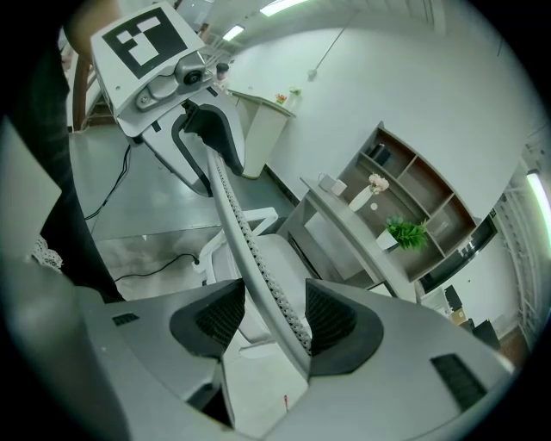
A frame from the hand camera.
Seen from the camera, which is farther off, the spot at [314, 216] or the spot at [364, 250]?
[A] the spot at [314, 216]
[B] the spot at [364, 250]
A
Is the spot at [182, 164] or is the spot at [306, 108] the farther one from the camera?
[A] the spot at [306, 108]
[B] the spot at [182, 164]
A
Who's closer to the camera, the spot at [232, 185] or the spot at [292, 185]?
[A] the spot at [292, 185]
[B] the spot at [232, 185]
B
